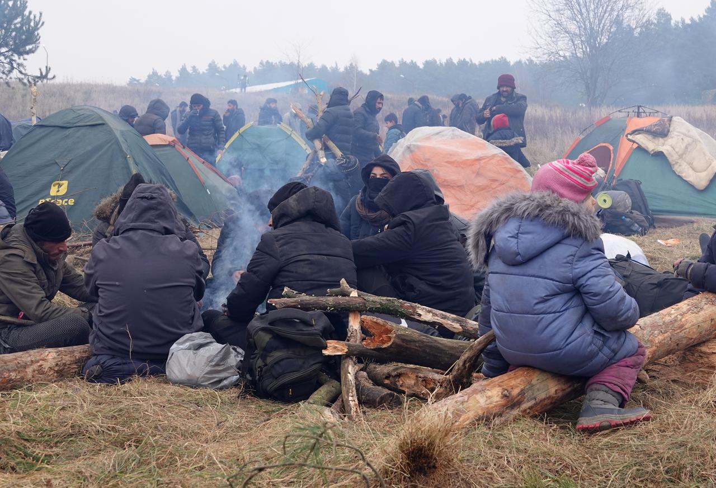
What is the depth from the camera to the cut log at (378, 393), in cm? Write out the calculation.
Edge pixels: (356, 374), (401, 404)
Physical size across the view ≈ 32.7 cm
Size in pixels = √((401 − 356)² + (404 − 374)²) = 54 px
Focal length ≈ 630 px
Depth = focal length × physical size ÷ size in pixels = 630 × 32.7 ÷ 54 = 381.5 cm
